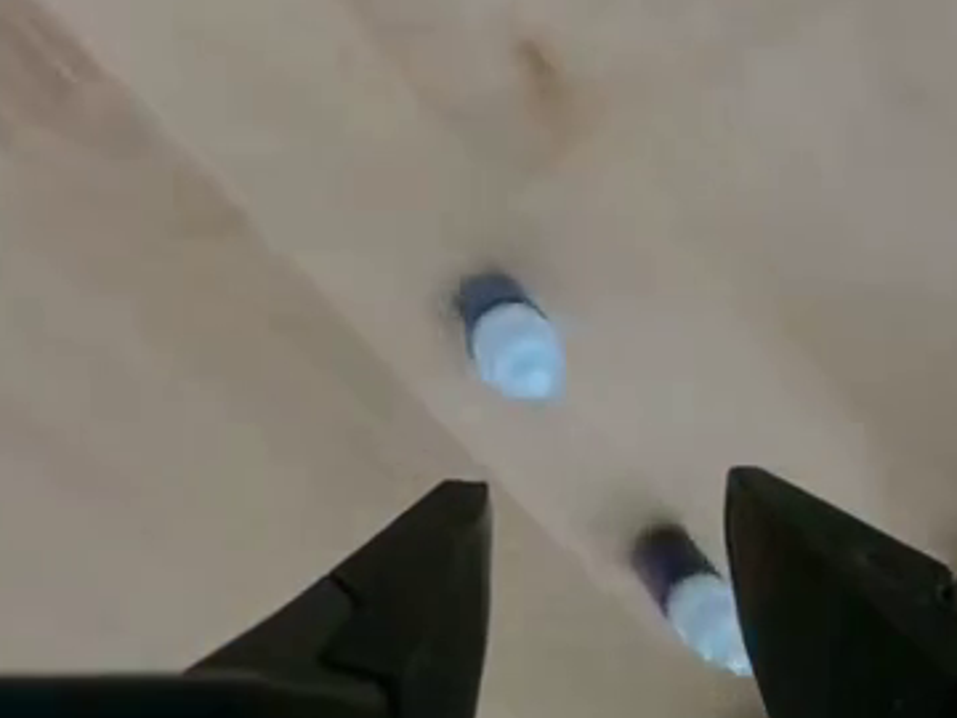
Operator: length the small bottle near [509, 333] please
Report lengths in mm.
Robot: 34
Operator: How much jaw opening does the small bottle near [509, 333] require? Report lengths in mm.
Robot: 21
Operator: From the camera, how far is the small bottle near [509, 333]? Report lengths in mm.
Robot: 201
